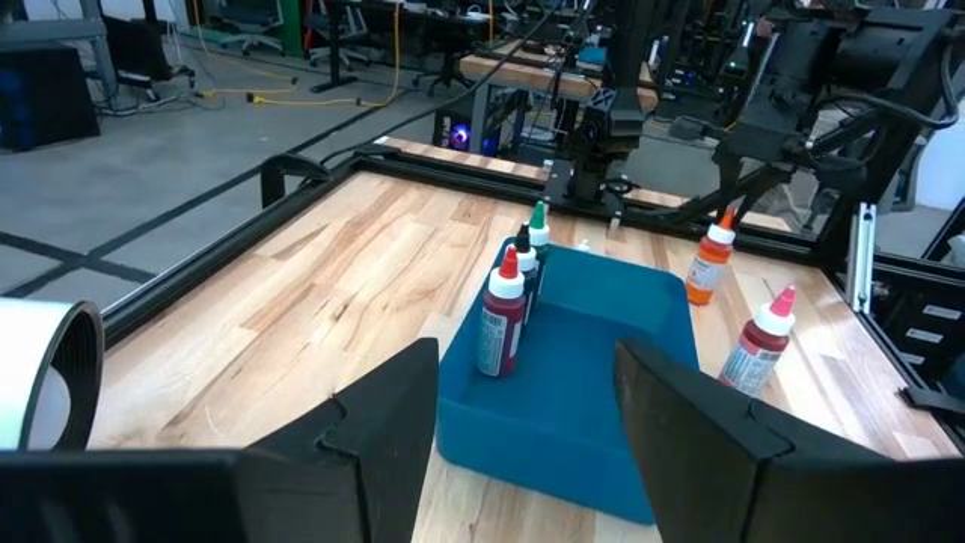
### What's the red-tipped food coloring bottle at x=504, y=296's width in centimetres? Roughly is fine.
3

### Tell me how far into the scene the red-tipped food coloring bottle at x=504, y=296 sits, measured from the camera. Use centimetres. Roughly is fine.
39

